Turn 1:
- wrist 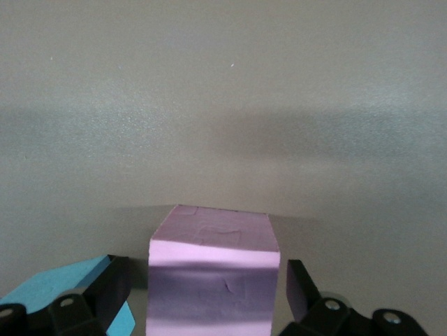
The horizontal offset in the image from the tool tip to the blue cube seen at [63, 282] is 9 cm to the left.
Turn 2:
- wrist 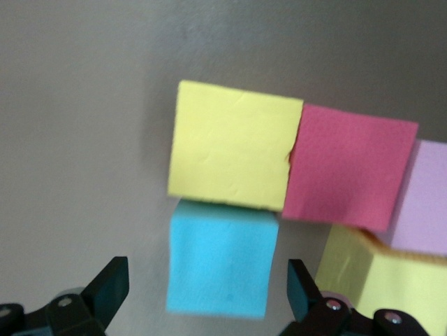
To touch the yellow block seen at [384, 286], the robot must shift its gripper 10 cm to the right, 0 cm down and 1 cm back.
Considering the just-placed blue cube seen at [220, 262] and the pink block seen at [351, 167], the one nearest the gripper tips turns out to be the just-placed blue cube.
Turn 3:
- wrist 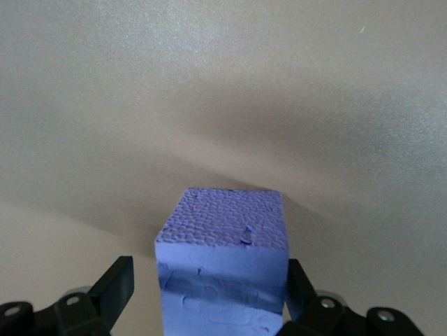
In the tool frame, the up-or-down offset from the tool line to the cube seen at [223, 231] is 4 cm up.
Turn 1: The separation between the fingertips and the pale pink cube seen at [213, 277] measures 3 cm.
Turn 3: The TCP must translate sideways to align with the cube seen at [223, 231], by 1 cm to the right.
